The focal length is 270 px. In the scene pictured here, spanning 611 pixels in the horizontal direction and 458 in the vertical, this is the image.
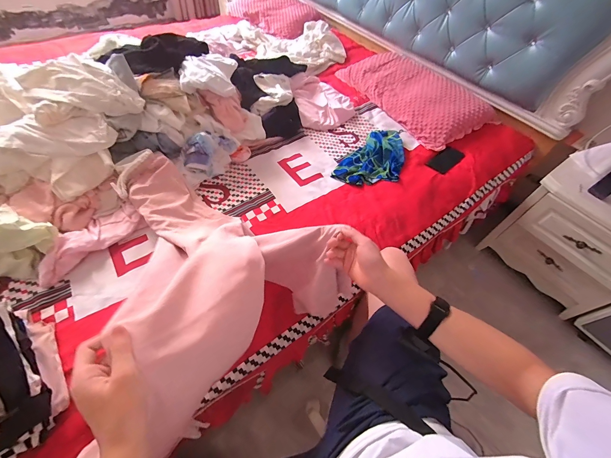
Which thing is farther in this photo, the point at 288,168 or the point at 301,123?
the point at 301,123

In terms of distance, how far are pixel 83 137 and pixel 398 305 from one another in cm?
95.7

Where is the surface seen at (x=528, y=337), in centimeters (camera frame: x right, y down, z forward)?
(96.6, 46.9, 118.5)

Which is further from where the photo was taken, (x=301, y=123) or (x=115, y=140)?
(x=301, y=123)

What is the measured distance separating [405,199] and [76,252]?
0.977 metres

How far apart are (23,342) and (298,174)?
2.652 feet

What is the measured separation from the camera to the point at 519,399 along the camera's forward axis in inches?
14.89

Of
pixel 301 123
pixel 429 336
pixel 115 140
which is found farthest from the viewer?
pixel 301 123

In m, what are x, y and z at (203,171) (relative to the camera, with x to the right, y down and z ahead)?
(-0.349, -0.197, 0.935)

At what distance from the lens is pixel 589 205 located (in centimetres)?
90.2

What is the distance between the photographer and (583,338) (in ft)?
3.648

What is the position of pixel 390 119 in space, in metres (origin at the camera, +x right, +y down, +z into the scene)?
(0.374, -0.481, 1.201)

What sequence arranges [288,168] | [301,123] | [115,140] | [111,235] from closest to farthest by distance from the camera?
[111,235], [115,140], [288,168], [301,123]

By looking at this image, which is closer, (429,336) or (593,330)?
(429,336)

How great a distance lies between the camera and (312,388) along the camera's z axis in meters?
1.005

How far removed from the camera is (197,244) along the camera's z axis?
2.195 ft

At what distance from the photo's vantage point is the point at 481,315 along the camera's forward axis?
122.8cm

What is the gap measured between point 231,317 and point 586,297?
4.351 feet

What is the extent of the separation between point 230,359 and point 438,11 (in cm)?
161.4

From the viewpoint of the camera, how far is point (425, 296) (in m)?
0.458

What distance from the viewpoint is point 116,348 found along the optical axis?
317mm

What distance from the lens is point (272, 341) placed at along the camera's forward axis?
682 mm

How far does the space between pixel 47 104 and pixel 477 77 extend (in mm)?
1592
